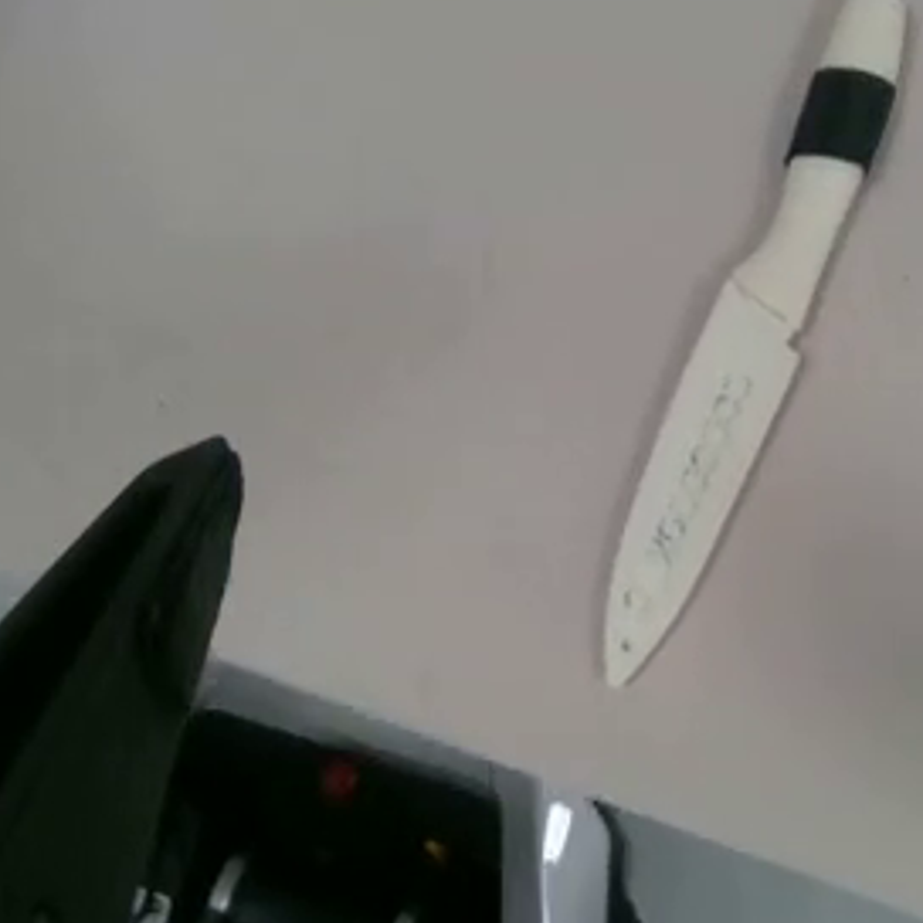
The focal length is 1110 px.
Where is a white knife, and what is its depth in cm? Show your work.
Position in the image: (744, 361)
Edge pixels: (605, 678), (901, 0)
Span in pixels = √((901 − 605)² + (678 − 0)²) = 740 px
Physical span ≈ 20.0 cm
Distance = focal length × physical span ÷ span in pixels = 1110 × 20.0 ÷ 740 = 30.0 cm
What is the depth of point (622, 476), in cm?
30.8
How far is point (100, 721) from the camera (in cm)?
8.5
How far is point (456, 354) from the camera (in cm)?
31.3
